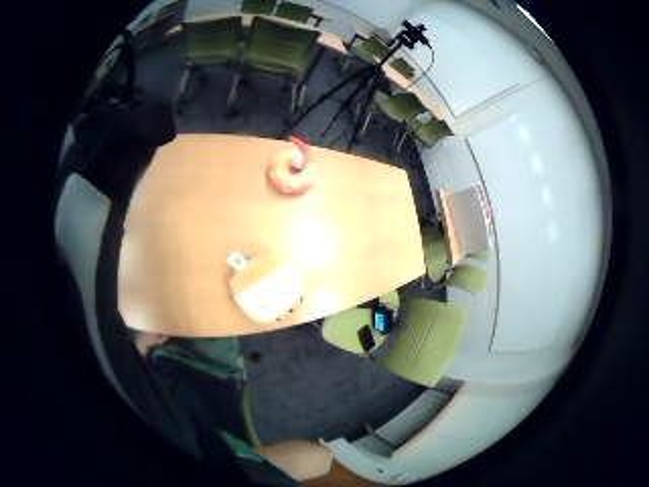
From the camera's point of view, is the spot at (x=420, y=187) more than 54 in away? yes
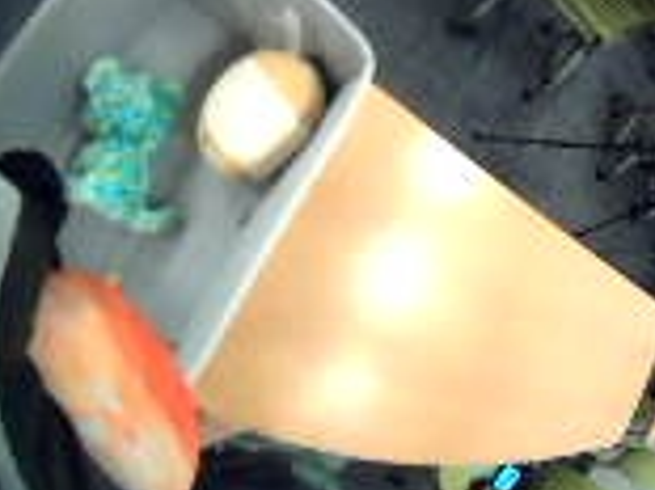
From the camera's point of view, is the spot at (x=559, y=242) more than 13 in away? yes
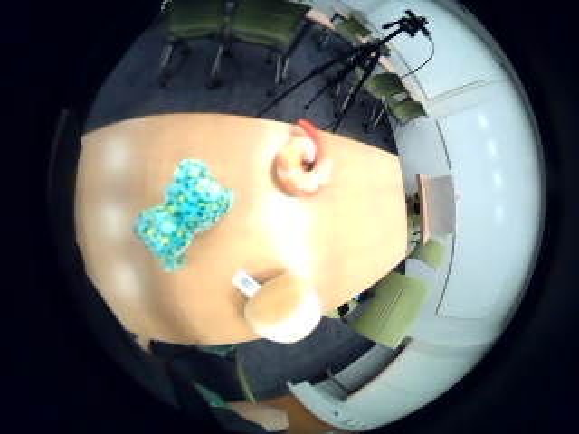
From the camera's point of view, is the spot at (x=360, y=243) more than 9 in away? yes
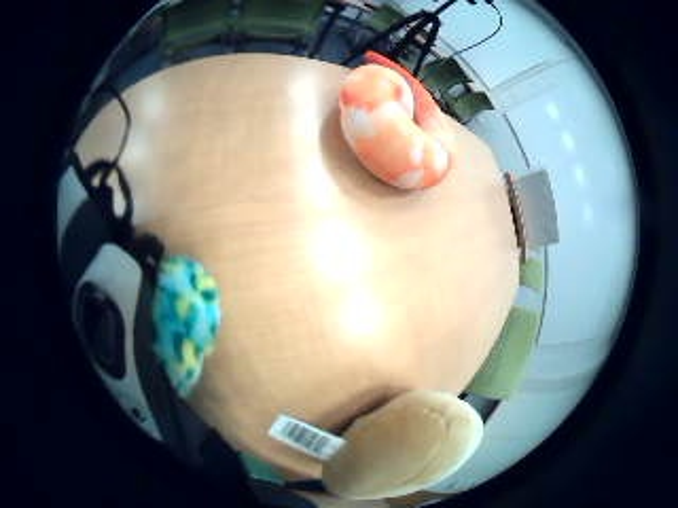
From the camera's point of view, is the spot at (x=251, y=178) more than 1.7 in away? yes
